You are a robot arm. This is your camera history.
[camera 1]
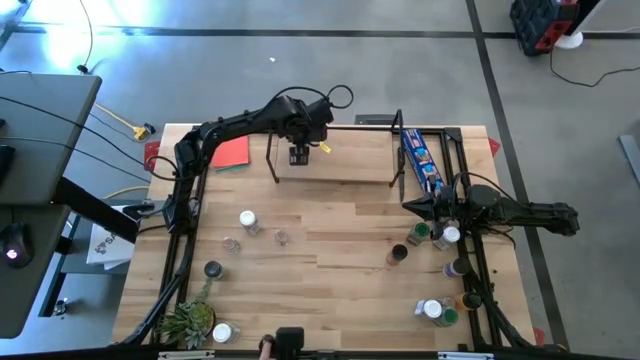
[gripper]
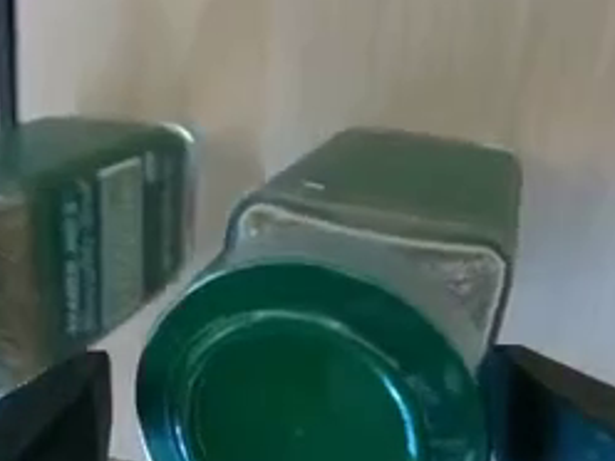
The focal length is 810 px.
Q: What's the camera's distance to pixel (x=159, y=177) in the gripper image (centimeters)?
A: 18.4
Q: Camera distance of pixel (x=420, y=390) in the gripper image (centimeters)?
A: 9.1
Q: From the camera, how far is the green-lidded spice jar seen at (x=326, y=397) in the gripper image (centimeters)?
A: 9.3
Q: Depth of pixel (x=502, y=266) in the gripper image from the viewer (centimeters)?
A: 11.8
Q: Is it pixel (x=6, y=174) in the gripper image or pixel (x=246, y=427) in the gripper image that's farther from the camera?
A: pixel (x=6, y=174) in the gripper image
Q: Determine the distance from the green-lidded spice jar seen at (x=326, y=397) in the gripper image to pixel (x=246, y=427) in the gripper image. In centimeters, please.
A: 1.1
